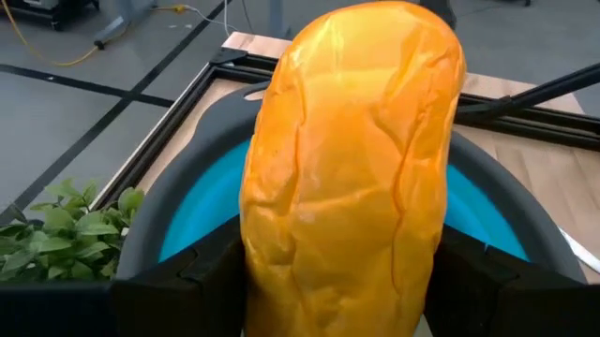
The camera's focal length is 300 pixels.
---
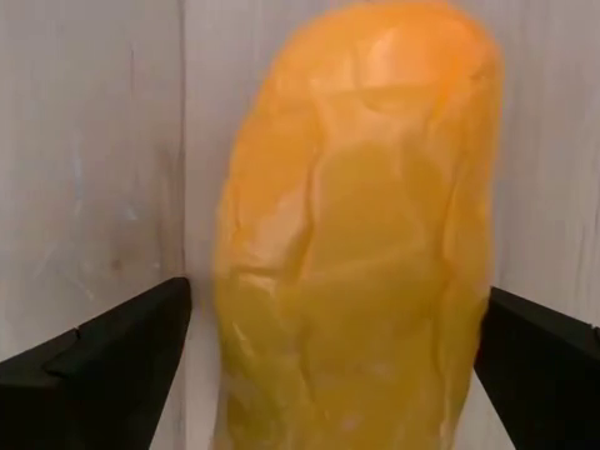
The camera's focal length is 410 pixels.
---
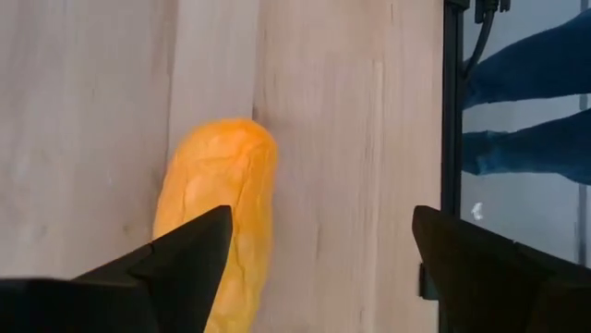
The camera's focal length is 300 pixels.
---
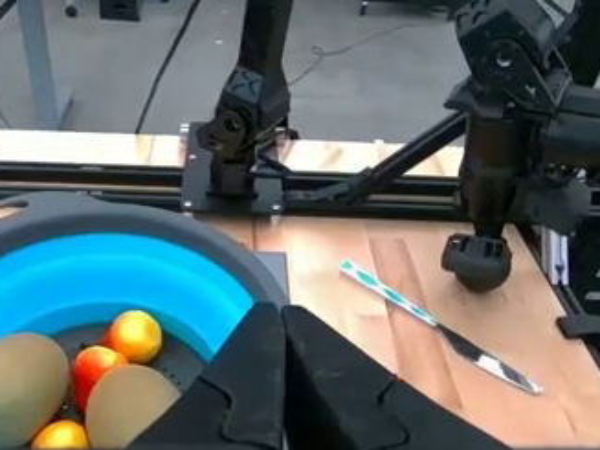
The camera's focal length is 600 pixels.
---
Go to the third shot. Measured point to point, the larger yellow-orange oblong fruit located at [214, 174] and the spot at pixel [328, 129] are 3.8 in apart.
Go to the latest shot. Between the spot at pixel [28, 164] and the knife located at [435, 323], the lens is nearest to the knife located at [435, 323].
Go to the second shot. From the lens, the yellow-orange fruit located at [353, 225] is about 3.1 in away.
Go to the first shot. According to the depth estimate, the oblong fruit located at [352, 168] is 2.6 in from the camera.
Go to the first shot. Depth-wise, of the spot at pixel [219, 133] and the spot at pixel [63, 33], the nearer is the spot at pixel [219, 133].
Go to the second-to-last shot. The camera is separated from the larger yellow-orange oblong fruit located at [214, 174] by 5.1 in.
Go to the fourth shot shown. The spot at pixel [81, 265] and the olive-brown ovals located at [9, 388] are 3.5 in apart.
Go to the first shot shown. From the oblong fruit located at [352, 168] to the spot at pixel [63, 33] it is 120.6 in.
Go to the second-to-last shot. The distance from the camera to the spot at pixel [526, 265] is 2.5 in.
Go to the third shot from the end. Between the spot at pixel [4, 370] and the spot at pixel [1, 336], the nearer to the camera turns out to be the spot at pixel [4, 370].
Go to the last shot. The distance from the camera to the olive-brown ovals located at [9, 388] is 10.8 in.
